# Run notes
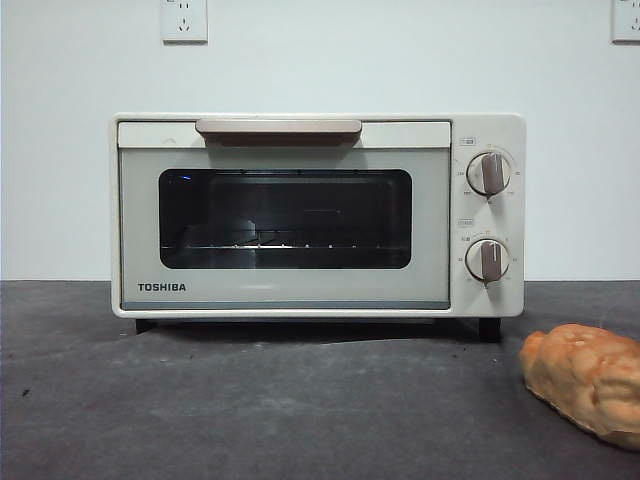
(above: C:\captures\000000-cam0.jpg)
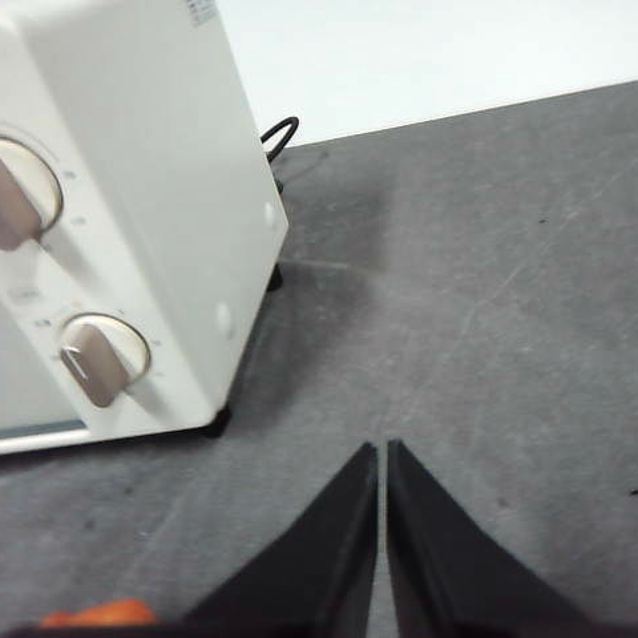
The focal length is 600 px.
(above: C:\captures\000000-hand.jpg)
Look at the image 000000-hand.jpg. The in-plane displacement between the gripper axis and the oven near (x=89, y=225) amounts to 10.7 cm to the left and 2.4 cm up.
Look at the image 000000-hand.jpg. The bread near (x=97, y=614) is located 17.8 cm from the end effector's fingertips.
